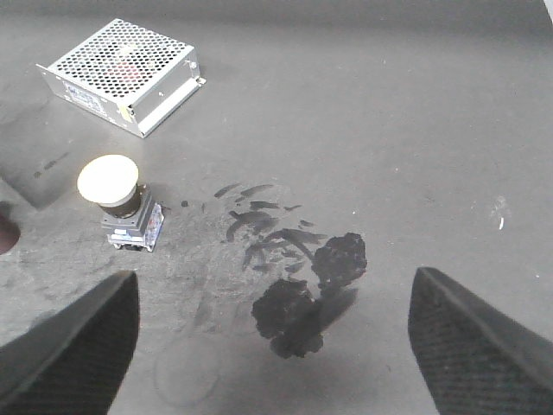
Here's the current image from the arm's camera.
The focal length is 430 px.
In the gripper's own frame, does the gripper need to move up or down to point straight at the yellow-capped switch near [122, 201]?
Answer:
down
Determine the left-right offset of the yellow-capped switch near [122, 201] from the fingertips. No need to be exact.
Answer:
10 cm left
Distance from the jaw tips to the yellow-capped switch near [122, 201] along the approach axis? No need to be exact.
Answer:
17 cm
